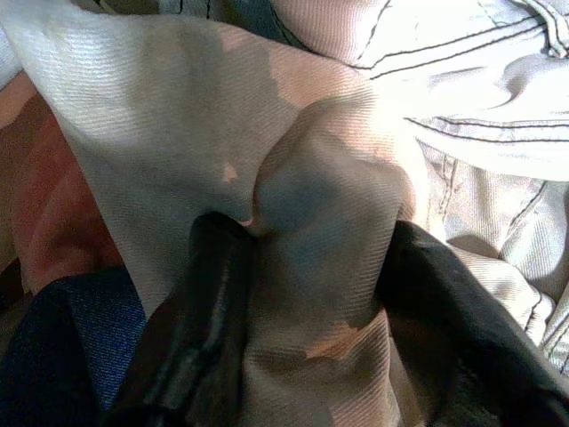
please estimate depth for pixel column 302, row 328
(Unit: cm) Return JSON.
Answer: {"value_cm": 8}
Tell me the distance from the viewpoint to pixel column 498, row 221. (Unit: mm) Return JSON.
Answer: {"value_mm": 123}
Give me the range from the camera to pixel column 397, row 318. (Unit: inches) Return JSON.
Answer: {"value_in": 3}
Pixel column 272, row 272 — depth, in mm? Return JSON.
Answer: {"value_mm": 87}
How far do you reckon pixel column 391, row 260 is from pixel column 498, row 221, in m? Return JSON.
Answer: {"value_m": 0.07}
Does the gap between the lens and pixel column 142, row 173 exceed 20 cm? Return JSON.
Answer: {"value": false}
